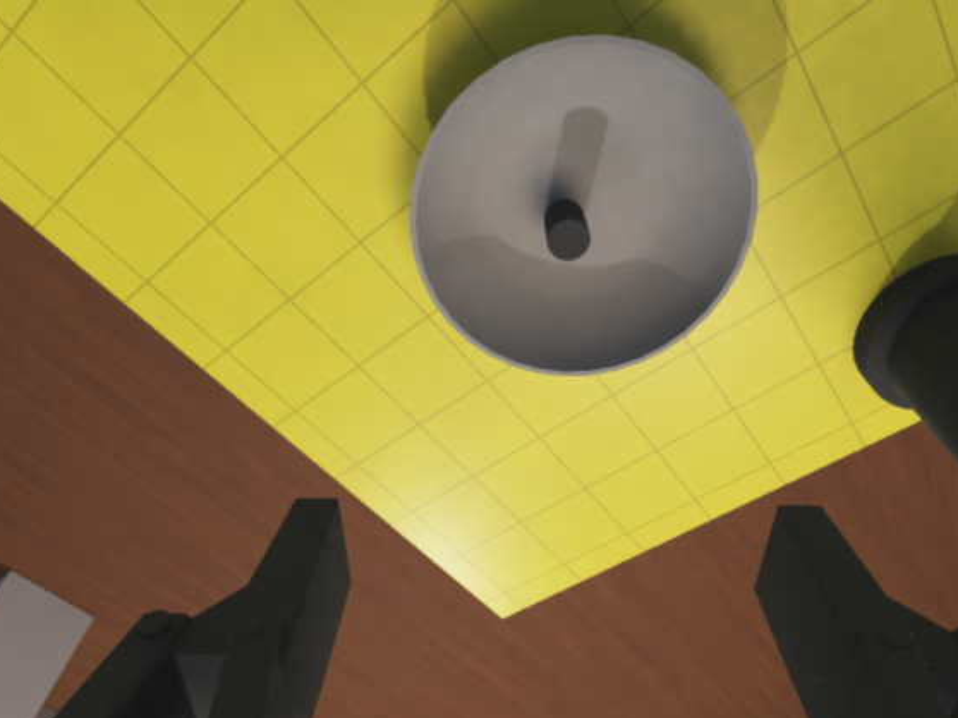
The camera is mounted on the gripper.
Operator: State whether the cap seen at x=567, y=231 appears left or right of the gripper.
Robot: right
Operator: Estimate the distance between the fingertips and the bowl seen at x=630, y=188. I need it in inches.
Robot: 9.5 in
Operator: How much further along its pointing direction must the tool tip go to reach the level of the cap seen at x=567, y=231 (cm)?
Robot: 20.6 cm
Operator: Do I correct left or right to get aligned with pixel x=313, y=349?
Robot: left
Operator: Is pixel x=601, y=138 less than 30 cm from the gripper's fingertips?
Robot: yes
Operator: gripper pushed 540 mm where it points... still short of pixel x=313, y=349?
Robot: no
